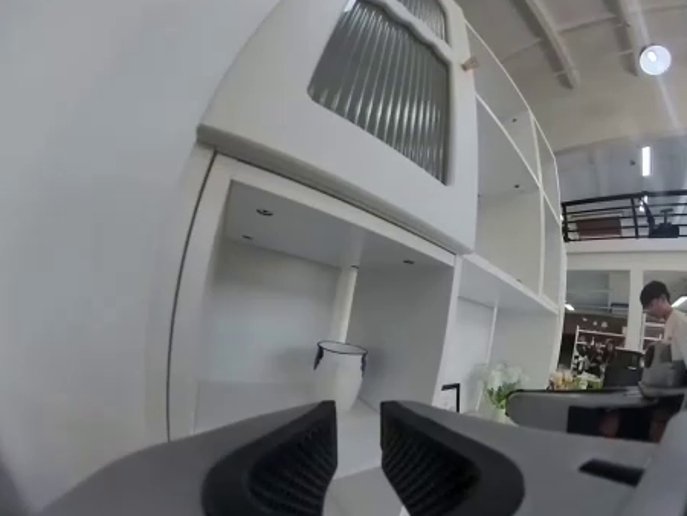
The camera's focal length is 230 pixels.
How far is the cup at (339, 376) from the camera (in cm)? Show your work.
Actual span: about 6.7 cm
Edges: (315, 372), (361, 381)
Span in the image = sqrt((361 - 315)^2 + (381 - 372)^2) = 47 px
Depth = focal length * actual span / span in the image = 230 * 6.7 / 47 = 32.8 cm
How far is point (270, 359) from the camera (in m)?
0.383
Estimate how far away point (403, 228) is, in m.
0.218
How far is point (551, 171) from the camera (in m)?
0.708
